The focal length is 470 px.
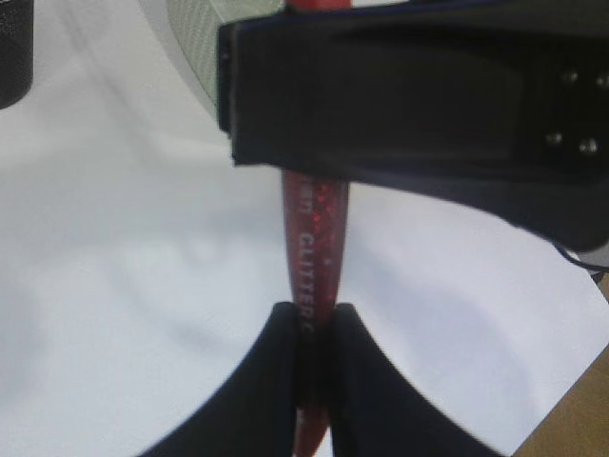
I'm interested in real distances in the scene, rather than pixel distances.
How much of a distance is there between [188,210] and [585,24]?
349 mm

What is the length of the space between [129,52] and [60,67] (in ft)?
0.213

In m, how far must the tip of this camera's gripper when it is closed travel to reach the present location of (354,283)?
0.328

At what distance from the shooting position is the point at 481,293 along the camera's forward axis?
1.703 feet

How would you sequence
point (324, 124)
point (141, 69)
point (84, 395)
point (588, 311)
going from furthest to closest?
point (588, 311), point (141, 69), point (84, 395), point (324, 124)

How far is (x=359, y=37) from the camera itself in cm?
7.7

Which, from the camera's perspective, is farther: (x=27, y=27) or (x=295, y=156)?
(x=27, y=27)

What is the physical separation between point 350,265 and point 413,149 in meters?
0.374

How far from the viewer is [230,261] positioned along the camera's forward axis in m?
0.393

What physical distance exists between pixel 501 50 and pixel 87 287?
0.325 meters

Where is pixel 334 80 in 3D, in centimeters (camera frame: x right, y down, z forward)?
(0.5, -2.2, 7.9)

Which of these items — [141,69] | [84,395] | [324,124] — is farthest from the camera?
[141,69]

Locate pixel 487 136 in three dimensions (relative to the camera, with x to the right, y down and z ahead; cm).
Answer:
(3.2, -1.3, 8.3)

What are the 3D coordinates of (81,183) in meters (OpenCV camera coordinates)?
(-0.173, -0.023, 0.364)

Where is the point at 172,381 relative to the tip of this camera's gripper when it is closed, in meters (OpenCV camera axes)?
(-0.096, 0.087, 0.211)

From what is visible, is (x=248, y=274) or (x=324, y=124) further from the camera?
(x=248, y=274)

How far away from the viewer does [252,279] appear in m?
0.396

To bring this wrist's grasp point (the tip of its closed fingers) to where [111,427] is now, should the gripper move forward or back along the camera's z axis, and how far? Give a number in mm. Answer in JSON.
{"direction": "forward", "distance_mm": 183}

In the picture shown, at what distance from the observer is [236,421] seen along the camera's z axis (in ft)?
0.229

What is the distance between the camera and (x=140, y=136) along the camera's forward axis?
40.6cm

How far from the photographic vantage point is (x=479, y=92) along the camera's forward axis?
0.080 metres

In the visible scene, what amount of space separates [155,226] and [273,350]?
306 millimetres

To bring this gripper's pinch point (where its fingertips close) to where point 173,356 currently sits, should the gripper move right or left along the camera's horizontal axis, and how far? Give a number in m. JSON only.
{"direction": "left", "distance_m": 0.097}

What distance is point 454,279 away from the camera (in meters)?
0.509

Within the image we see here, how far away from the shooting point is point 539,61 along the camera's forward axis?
8.3 centimetres

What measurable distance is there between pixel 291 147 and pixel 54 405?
0.292 meters

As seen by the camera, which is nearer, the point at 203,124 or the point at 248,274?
the point at 248,274
